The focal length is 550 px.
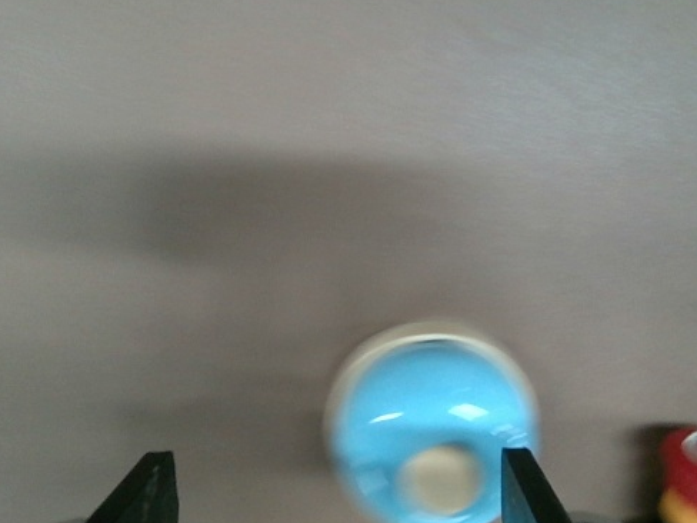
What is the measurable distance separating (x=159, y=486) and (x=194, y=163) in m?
0.09

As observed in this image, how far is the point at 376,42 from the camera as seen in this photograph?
0.533ft

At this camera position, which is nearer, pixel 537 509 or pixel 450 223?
pixel 537 509

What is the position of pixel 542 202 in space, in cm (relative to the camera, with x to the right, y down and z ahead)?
(5.9, -1.8, 16.7)

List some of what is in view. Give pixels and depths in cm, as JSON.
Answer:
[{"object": "blue bell", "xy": [432, 436], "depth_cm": 14.5}]

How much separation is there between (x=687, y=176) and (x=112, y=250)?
0.595 ft

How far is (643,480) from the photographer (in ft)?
0.59

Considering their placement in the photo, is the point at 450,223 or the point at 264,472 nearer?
the point at 450,223

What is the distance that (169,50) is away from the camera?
6.63 inches

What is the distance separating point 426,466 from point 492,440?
1.9 cm

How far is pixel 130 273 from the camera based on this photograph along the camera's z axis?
18.3cm

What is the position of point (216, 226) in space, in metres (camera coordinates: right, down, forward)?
(-0.042, -0.011, 0.177)

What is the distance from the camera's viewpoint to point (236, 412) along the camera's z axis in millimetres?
189

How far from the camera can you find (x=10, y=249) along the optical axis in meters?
0.18

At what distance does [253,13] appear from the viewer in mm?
164

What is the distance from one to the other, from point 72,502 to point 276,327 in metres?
0.10

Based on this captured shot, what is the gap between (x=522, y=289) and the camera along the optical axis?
17.2 centimetres

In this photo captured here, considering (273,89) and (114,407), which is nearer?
(273,89)
